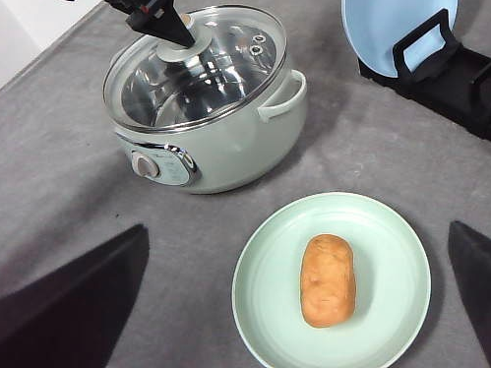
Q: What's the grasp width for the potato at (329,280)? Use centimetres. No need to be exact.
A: approx. 5 centimetres
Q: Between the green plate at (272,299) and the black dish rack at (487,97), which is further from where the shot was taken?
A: the black dish rack
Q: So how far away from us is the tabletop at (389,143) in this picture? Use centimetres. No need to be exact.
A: approx. 58 centimetres
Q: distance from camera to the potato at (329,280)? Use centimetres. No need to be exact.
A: approx. 41 centimetres
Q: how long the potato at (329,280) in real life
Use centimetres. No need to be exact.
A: approx. 9 centimetres
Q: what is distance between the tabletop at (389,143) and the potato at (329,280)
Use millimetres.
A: approx. 226 millimetres
